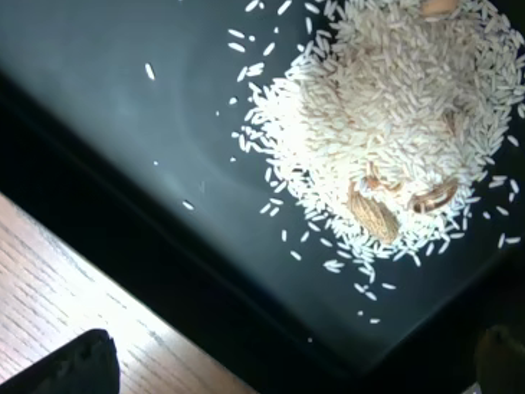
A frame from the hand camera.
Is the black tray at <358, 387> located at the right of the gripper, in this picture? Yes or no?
yes
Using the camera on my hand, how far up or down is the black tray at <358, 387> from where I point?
down by 12 cm
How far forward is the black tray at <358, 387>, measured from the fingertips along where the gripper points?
9 cm
